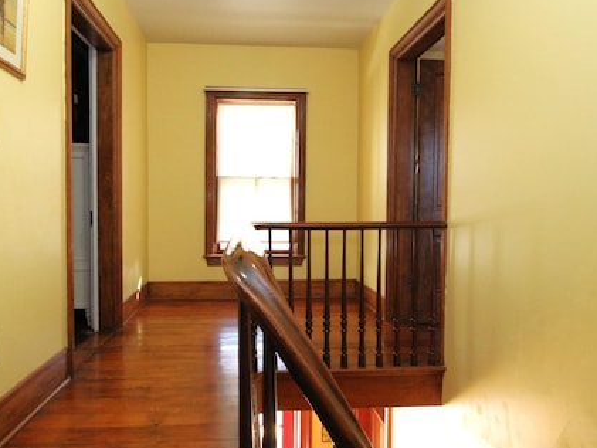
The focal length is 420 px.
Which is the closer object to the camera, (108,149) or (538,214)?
(538,214)

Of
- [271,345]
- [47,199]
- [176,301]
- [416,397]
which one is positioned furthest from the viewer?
[176,301]

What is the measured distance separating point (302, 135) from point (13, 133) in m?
3.02

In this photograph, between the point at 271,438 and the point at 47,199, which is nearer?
the point at 271,438

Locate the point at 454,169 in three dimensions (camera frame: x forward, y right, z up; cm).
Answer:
(250, 89, 31)

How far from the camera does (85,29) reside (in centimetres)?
267

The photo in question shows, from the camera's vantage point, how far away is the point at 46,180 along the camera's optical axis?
196cm

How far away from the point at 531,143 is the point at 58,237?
7.41 ft

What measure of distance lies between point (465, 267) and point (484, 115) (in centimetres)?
80

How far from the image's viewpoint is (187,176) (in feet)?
14.0

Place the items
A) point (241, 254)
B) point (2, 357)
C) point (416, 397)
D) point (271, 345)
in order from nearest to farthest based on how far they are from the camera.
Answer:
point (271, 345)
point (241, 254)
point (2, 357)
point (416, 397)

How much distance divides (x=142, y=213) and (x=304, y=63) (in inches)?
88.6

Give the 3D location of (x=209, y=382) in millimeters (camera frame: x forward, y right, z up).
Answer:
(2269, -497, -871)

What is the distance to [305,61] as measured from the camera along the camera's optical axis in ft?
14.3

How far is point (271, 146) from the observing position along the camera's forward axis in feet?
14.5

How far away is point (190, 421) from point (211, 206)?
272 centimetres

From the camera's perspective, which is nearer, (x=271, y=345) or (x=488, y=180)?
(x=271, y=345)

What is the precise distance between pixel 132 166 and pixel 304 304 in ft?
6.79

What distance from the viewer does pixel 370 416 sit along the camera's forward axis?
3904 millimetres

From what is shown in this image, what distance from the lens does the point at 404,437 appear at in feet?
10.6

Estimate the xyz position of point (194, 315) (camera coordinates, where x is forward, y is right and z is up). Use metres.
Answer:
(3.71, -0.94, -0.83)

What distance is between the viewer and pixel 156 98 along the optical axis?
13.7ft

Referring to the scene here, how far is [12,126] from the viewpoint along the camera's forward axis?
1.66 metres
